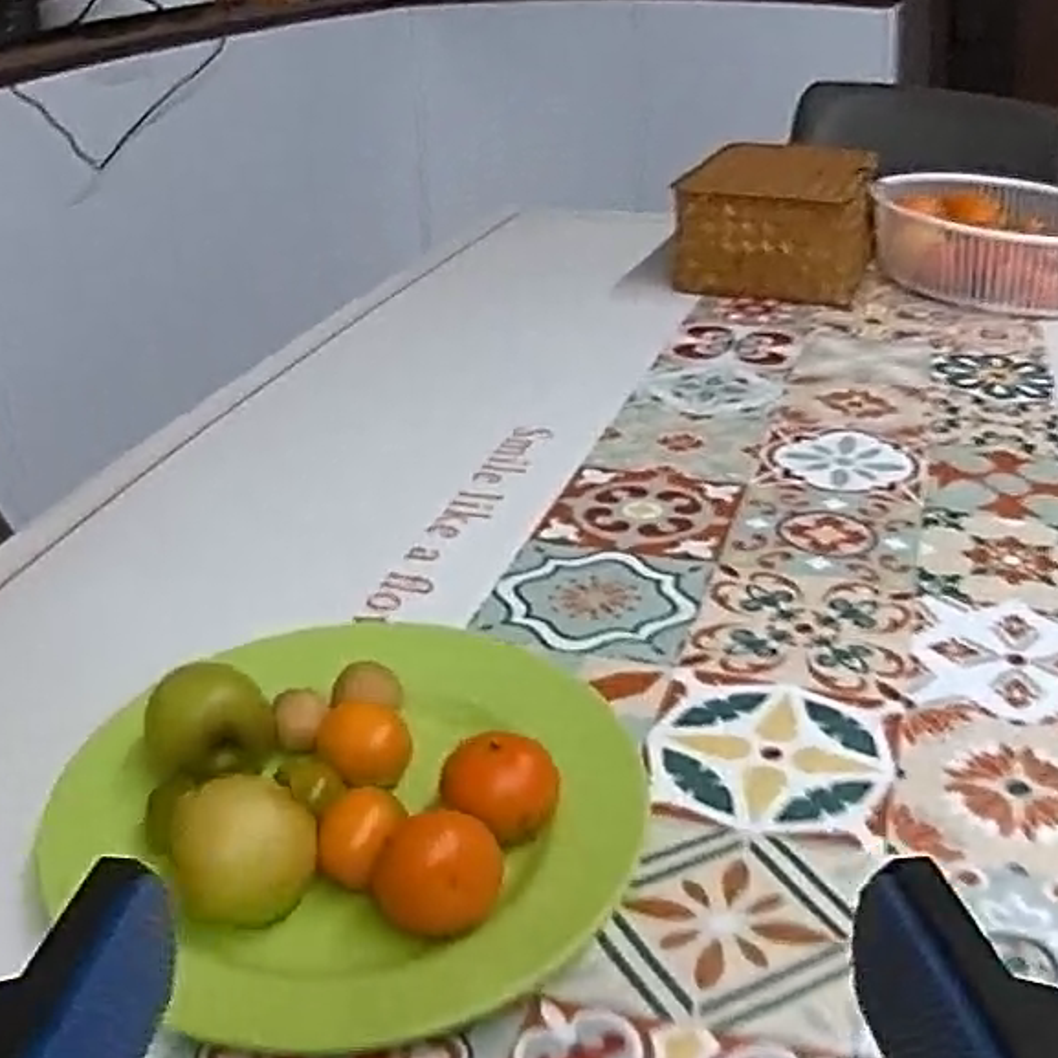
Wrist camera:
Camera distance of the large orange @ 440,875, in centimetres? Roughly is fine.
34 cm.
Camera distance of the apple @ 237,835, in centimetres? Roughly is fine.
34 cm.
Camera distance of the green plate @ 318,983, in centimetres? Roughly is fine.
33 cm.
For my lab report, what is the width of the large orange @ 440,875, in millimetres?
39 mm.
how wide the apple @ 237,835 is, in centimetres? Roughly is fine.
5 cm.
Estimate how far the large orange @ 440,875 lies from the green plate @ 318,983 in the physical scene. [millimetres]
52 mm.
